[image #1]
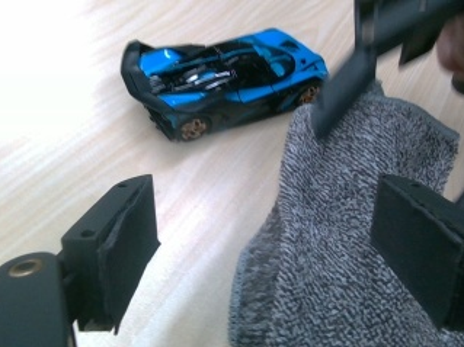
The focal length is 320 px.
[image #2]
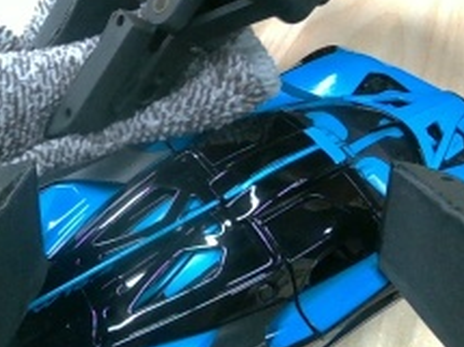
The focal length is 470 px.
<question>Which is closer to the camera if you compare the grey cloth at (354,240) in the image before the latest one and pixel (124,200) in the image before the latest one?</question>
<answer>Pixel (124,200) in the image before the latest one</answer>
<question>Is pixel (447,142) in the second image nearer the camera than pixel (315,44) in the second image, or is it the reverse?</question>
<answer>Pixel (447,142) in the second image</answer>
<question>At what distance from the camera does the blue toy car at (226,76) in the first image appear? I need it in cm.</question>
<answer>20.0 centimeters</answer>
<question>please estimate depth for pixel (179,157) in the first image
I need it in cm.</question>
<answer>19.9 centimeters</answer>
